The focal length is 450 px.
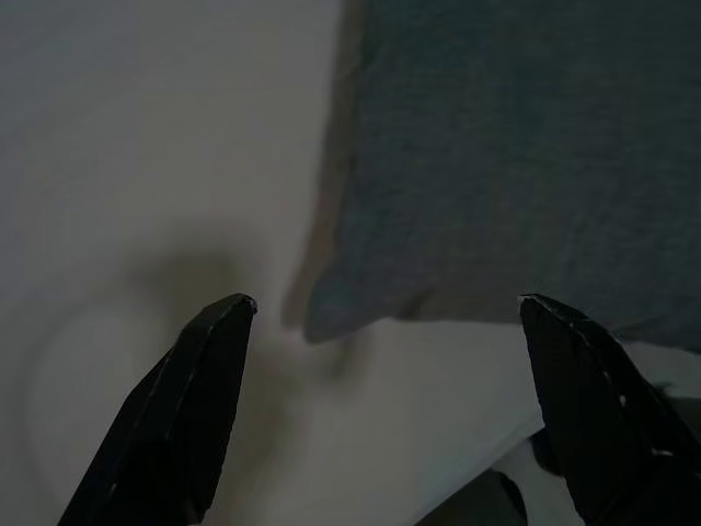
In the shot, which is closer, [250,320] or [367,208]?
[250,320]

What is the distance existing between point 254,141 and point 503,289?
14.6 cm

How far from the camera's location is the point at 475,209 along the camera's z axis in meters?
0.206

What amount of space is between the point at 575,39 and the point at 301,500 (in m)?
0.247

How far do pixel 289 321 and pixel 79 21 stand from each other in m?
0.209

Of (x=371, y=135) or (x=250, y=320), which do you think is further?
(x=371, y=135)

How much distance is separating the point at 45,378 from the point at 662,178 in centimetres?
30.5

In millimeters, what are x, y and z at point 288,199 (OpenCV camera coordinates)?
(-32, -30, 226)

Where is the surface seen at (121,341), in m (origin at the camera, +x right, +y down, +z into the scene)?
(-0.114, 0.040, 0.219)

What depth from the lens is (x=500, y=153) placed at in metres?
0.203

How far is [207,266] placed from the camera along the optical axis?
0.225 meters

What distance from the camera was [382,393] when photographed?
216mm

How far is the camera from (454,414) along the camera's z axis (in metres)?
0.215

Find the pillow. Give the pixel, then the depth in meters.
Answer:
[505, 166], 0.203 meters

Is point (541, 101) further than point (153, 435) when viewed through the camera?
Yes

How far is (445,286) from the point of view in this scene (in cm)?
21.0

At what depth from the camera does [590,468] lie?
0.077 meters

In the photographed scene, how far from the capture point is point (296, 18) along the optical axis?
24.3 cm
